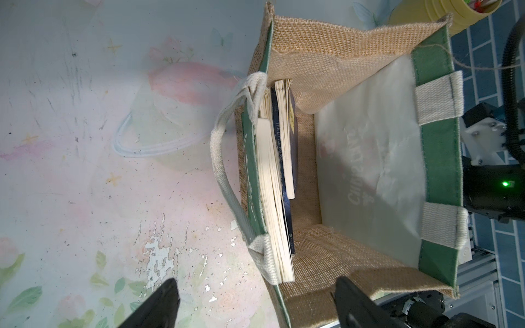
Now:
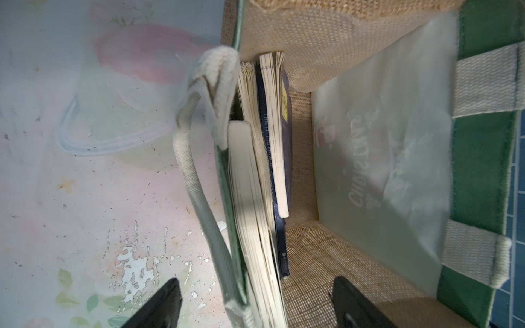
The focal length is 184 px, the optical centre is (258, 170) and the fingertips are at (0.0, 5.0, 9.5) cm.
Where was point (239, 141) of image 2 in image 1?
[263, 130]
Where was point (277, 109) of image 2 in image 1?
[286, 117]
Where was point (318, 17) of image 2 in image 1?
[314, 57]
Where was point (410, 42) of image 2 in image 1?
[384, 75]
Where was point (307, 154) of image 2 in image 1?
[312, 166]
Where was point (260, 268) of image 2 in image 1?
[274, 222]
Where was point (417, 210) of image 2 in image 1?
[402, 199]
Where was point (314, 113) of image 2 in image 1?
[317, 130]
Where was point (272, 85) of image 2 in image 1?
[283, 101]
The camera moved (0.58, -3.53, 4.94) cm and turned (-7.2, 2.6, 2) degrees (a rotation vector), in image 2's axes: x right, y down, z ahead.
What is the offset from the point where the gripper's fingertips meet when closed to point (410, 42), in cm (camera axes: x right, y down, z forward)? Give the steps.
Same point in image 1: (384, 75)
Lens distortion: small
Corrected for the turn = (384, 75) rotated by (7.2, -2.6, -2) degrees = (377, 42)
Shift in x = 377 - 410 = -33 px
Pixels from centre = 377 - 258 = 119 px
Depth = (focal length × move right - pixels from centre × move ahead) / shift = (184 × 0.58 - 119 × 4.94) / (-33) = (106.72 - 587.86) / (-33) = -481.14 / (-33) = 14.6 cm
Right of the camera ≈ 12.1 cm
Down from the camera ≈ -9.6 cm
From the fingertips = (right, down, depth) - fingertips = (12.1, -9.6, 14.6) - (0.0, 5.0, 9.5) = (12.1, -14.6, 5.1) cm
If I closed now, would that point be between the fingertips? no
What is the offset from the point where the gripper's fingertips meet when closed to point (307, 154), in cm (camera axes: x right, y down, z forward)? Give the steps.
Same point in image 1: (312, 166)
Lens distortion: small, but non-square pixels can throw off triangulation
Estimated depth ≈ 32.9 cm
Right of the camera ≈ 8.9 cm
Down from the camera ≈ -2.7 cm
From the fingertips = (right, down, depth) - fingertips = (8.9, -2.7, 32.9) - (0.0, 5.0, 9.5) = (8.9, -7.7, 23.4) cm
If I closed now, would that point be between the fingertips? no
